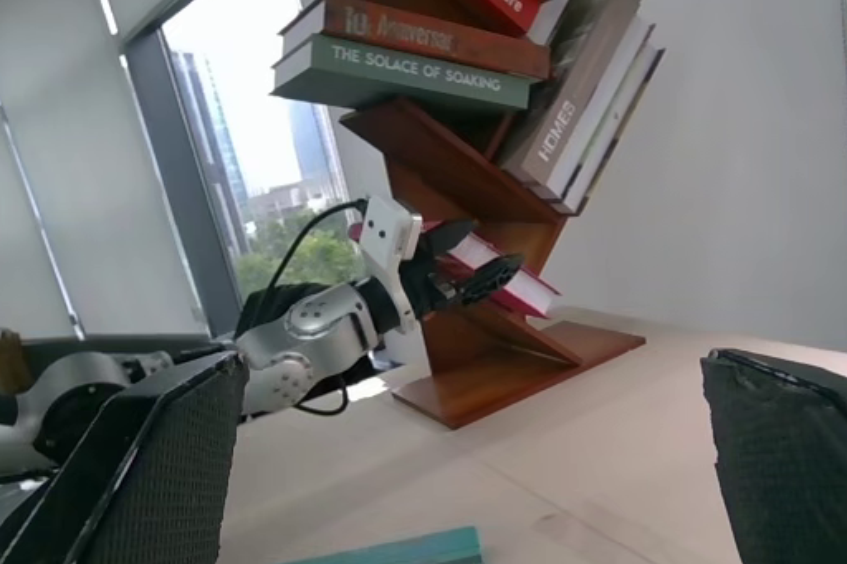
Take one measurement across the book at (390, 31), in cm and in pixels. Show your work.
Actual size ~ 24.8 cm
Edges: (293, 22), (544, 47)
Size in the image = sqrt((544 - 293)**2 + (47 - 22)**2) = 252 px
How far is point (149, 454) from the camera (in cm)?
7.0
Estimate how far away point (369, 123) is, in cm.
70.2
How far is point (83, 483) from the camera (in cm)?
6.4
